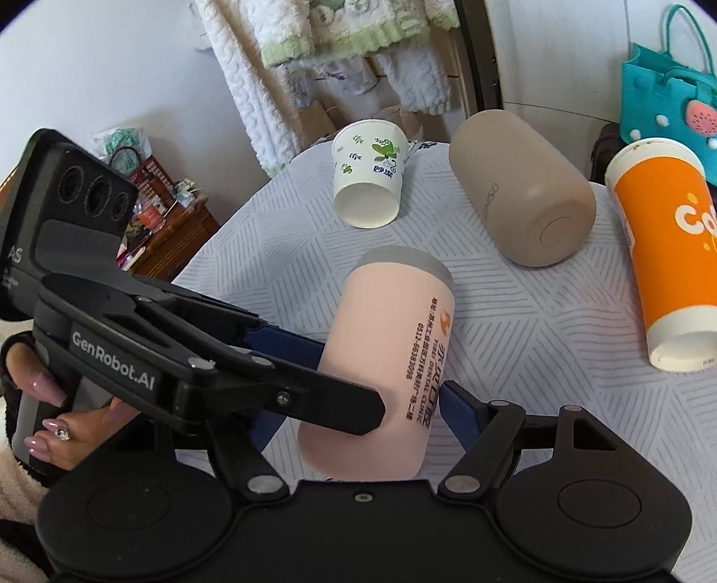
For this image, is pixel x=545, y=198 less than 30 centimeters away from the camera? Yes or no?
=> Yes.
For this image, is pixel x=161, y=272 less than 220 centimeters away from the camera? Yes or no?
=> Yes.
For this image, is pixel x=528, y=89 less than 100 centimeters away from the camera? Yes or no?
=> Yes.
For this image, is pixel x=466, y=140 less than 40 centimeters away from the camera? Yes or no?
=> Yes.
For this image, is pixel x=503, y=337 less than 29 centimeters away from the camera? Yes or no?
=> Yes.
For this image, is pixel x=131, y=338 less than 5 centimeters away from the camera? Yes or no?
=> No.
